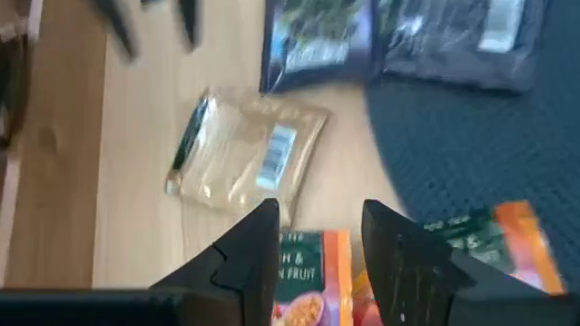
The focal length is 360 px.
the orange sachet seen at (307,297) camera depth (cm)	15
extra camera distance pixel (134,78) compared to pixel (38,23) (cm)	3
3D dist the orange sachet seen at (307,297) to pixel (488,195) (cm)	9
pixel (32,88) z-depth (cm)	18
which farther pixel (488,195) or pixel (38,198)	pixel (38,198)
depth of pixel (131,104) (cm)	22
pixel (205,196) camera distance (cm)	19
line length pixel (134,78) to pixel (32,88) (cm)	6
